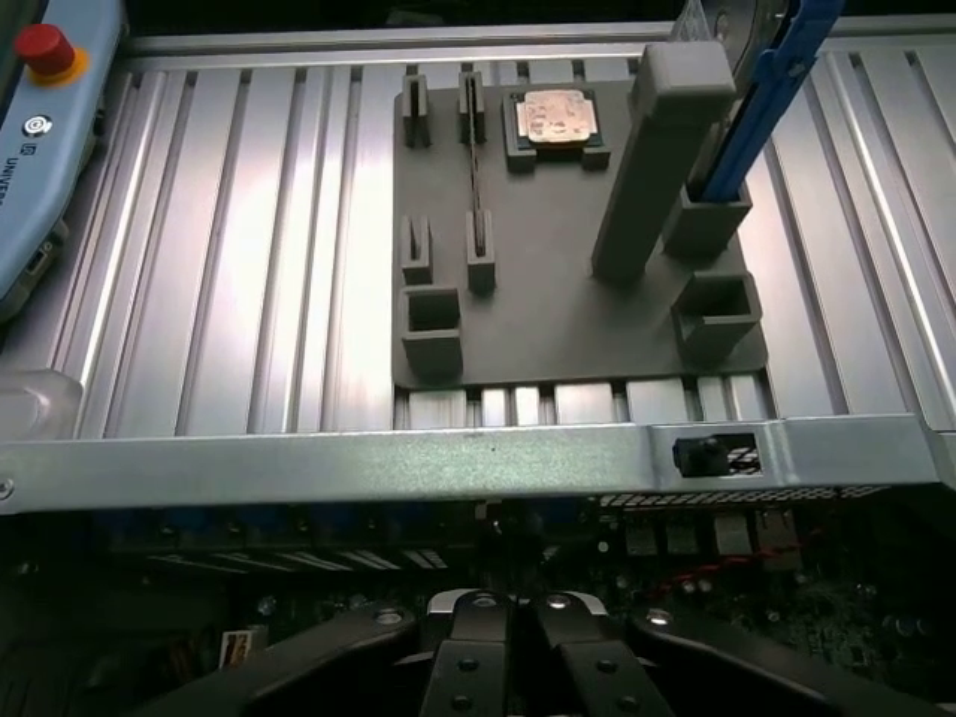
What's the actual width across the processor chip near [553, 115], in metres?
0.051 meters.
